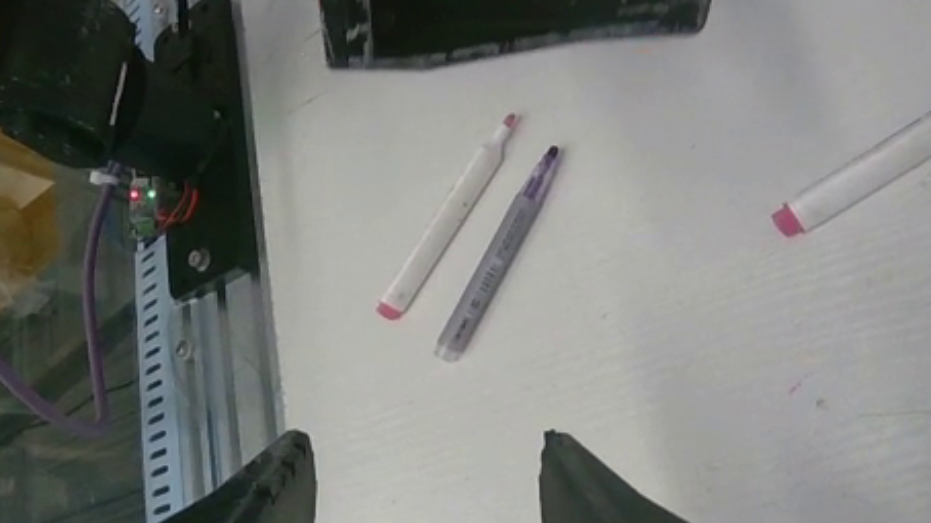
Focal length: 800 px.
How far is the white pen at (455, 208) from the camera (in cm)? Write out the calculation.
Physical span ≈ 11.0 cm
Opposite edges: (386, 316), (515, 116)
Span in the image = √((515 − 386)² + (316 − 116)²) = 238 px
Distance from the camera = focal length × physical span / span in the image = 800 × 11.0 / 238 = 37.0 cm
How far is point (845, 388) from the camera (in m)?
0.27
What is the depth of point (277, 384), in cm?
43.2
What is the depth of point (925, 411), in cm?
25.5
